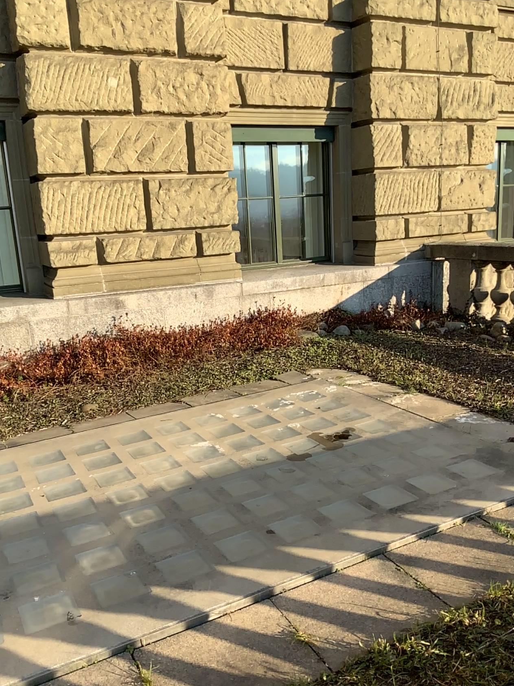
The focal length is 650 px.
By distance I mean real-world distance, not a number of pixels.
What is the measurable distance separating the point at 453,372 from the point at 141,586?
298 cm

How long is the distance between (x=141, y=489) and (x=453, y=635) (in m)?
1.63

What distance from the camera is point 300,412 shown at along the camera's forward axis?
13.1ft

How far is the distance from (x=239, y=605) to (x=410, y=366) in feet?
9.65

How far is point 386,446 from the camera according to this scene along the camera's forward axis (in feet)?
11.0

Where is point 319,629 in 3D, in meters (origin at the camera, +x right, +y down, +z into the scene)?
(0.20, 0.92, 2.05)

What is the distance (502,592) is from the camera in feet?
7.00

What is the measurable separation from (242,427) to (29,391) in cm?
187

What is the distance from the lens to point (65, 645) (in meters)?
2.03

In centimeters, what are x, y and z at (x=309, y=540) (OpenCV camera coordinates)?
(21, 78, 255)

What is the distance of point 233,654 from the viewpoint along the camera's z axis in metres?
1.97

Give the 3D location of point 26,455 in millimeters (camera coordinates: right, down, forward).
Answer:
(-1298, 633, 3647)

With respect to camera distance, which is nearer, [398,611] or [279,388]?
[398,611]

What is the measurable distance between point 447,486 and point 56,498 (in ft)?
5.99

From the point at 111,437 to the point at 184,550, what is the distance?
145 centimetres

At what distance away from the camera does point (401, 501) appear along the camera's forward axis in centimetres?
280

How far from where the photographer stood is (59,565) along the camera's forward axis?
248cm

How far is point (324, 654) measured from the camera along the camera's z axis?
1952mm

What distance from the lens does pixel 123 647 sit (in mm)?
2008
